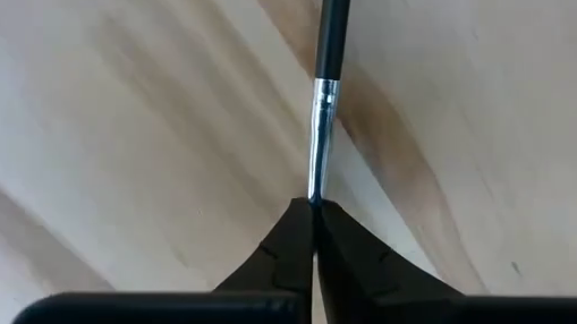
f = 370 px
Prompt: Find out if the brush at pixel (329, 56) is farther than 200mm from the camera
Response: No

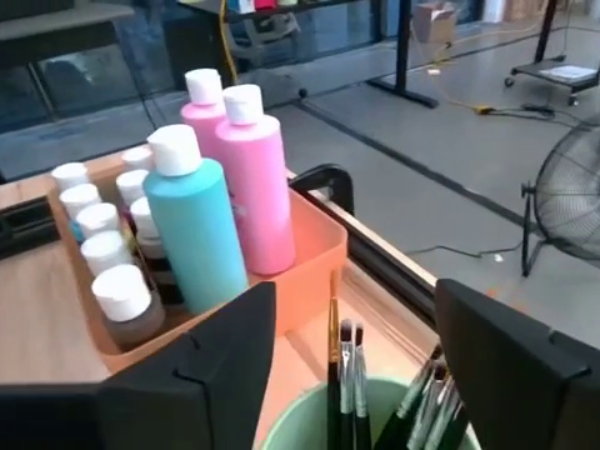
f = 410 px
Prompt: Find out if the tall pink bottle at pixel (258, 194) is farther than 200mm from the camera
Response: Yes

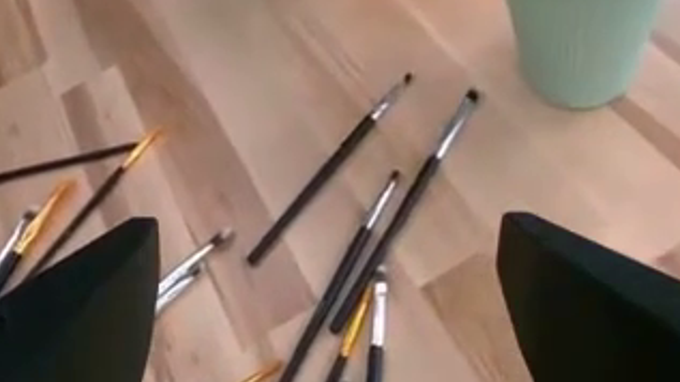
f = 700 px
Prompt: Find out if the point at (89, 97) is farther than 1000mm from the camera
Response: No

